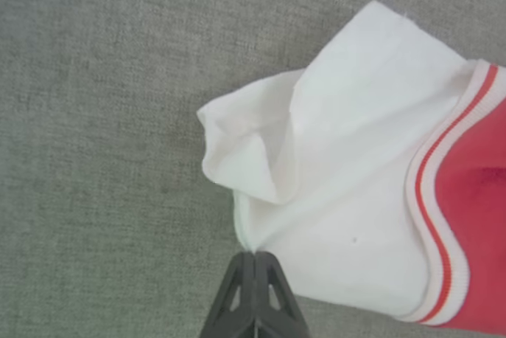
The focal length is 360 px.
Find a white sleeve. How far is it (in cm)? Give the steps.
Location: (321, 190)
Opposite edges: (197, 117), (409, 164)
Apparent span = √((409 − 197)² + (164 − 117)²) = 217 px
Real span ≈ 8.0 cm
Depth = focal length × real span / apparent span = 360 × 8.0 / 217 = 13.3 cm
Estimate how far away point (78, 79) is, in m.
0.118
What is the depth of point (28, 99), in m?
0.114
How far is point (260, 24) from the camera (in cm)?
13.5
